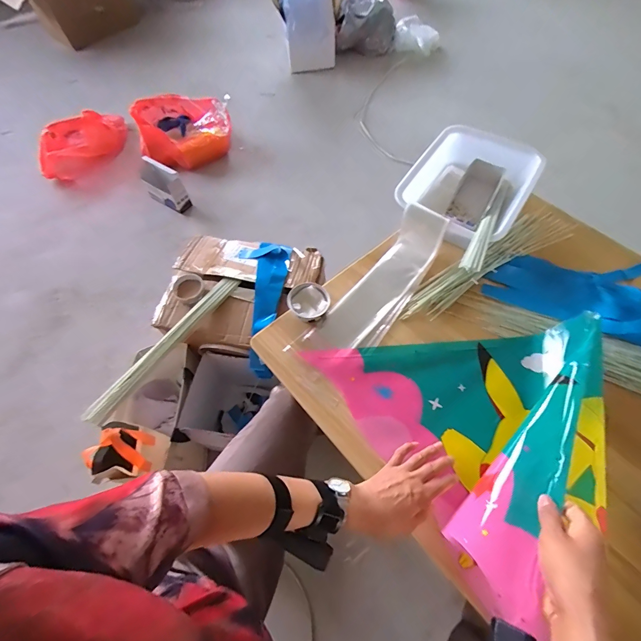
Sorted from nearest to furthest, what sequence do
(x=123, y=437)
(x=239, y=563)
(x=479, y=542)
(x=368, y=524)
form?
(x=479, y=542) → (x=368, y=524) → (x=239, y=563) → (x=123, y=437)

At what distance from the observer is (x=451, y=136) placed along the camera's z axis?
89.6 centimetres

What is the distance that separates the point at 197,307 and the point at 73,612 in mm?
794

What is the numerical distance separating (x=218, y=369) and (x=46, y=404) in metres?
0.62

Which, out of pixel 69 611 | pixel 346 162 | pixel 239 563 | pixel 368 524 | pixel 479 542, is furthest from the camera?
pixel 346 162

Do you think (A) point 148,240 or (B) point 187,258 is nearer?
(B) point 187,258

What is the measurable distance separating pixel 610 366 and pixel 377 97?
211.3 cm

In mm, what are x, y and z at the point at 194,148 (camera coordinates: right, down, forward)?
(-647, -886, 1810)

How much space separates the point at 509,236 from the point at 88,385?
1.44 meters

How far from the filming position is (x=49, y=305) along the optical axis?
1419 millimetres

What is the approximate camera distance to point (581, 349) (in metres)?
0.60

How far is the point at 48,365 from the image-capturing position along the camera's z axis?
4.242 feet

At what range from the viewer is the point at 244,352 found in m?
0.95

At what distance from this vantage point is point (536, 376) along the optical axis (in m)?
0.65

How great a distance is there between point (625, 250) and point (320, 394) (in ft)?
2.47

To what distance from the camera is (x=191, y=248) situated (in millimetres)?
1097

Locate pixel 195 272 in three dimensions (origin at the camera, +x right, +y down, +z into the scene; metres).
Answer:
(-0.362, -0.138, 1.017)

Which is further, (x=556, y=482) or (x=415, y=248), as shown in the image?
(x=415, y=248)

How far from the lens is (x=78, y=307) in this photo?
4.597 feet

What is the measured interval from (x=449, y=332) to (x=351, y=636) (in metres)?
0.85

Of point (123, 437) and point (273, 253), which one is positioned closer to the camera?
point (123, 437)

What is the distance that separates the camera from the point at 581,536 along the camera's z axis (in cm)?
36.0

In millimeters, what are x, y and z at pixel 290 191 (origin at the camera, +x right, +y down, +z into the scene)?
(-146, -628, 1712)
